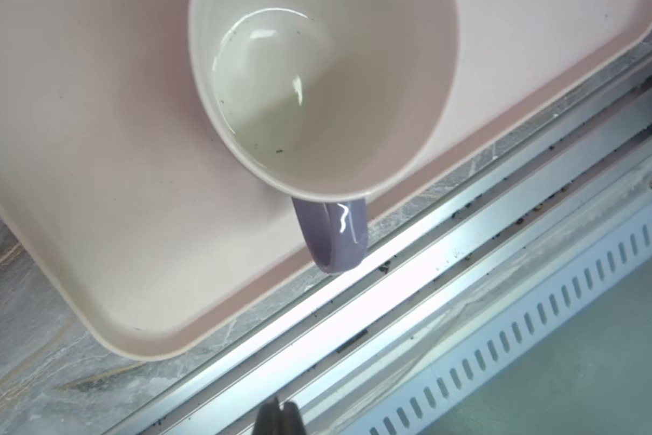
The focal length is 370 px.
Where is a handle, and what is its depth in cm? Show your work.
Pixel: (333, 224)
Opposite edges: (303, 236), (367, 236)
Span in the image = 367 - 303 = 64 px
Physical span ≈ 2.6 cm
Depth = focal length × physical span / span in the image = 370 × 2.6 / 64 = 15.0 cm
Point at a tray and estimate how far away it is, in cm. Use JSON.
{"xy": [16, 1], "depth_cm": 16.0}
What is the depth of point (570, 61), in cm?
22.8
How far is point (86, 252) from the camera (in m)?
0.183
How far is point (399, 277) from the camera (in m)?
0.233
